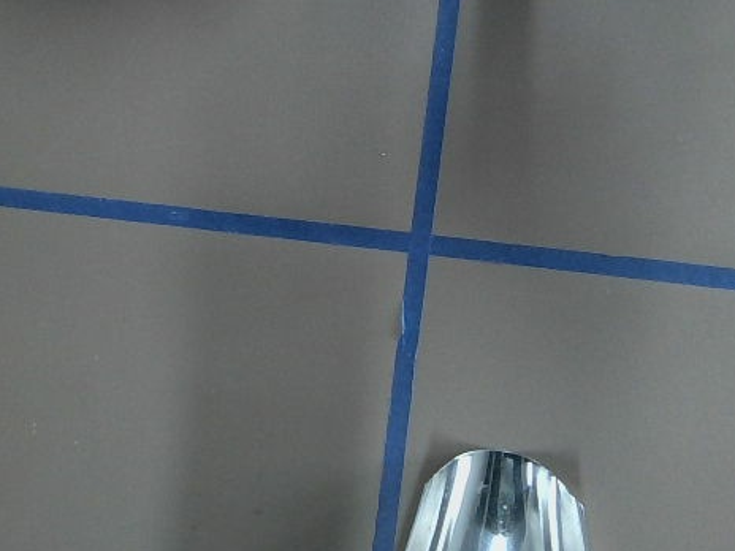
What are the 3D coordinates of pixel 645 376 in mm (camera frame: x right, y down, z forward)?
(130, 47, 341)

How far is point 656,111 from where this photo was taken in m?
0.34

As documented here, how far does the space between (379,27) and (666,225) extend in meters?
0.17

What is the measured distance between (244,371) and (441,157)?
141 mm

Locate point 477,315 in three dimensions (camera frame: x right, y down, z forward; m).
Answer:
(0.053, 0.019, 0.349)

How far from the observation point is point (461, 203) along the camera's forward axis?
1.150 feet

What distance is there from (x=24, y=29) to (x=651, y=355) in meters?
0.35

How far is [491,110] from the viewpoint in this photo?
34.9cm

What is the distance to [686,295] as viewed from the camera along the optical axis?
339mm

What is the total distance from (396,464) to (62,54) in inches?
10.42

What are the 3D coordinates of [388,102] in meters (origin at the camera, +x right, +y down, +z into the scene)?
(0.010, -0.085, 0.354)

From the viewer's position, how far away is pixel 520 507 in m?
0.34

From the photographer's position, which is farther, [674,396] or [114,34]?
[114,34]

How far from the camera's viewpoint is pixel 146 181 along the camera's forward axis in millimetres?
367

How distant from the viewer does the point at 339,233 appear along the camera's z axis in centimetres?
35.6

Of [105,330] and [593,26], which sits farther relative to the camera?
[105,330]

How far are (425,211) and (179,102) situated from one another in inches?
5.29

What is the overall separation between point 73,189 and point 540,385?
250mm

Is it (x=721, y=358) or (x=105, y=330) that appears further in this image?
(x=105, y=330)

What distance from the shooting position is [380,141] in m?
0.35

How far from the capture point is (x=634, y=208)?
0.34 meters
